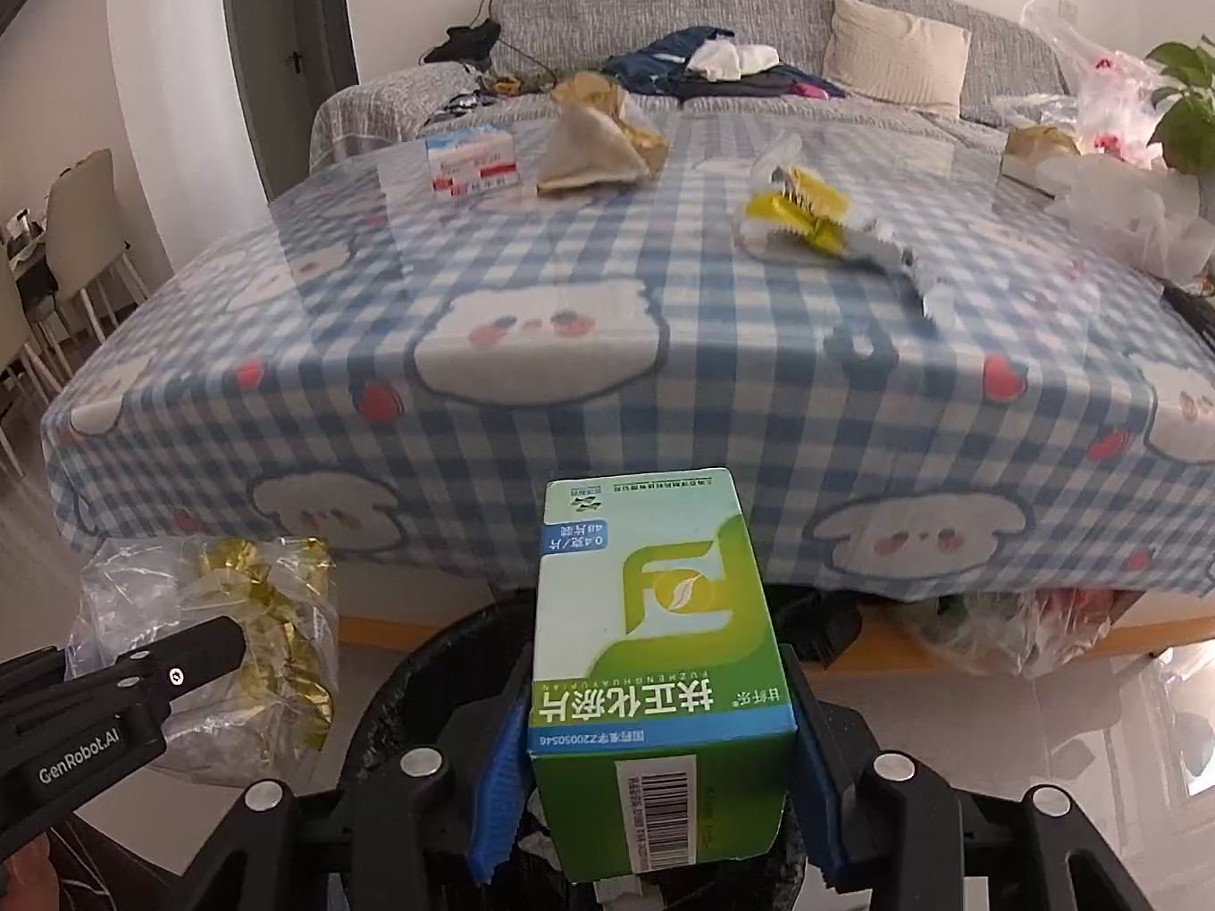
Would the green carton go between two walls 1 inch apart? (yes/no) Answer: no
